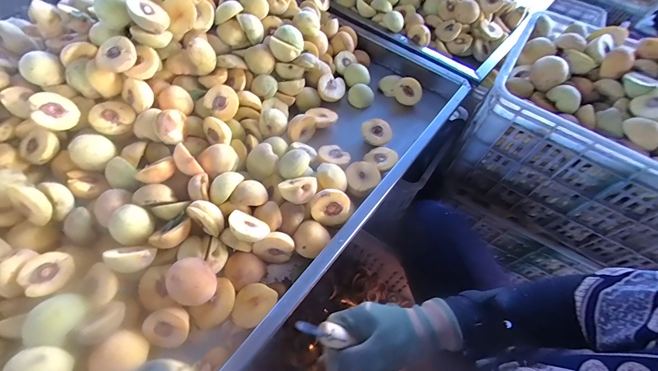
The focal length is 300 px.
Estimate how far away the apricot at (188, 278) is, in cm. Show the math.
Opposite edges: (165, 281), (217, 281)
Real size ≈ 7.2 cm
Apparent size = 217 − 165 = 52 px
Depth = focal length × real size / apparent size = 300 × 7.2 / 52 = 41.5 cm
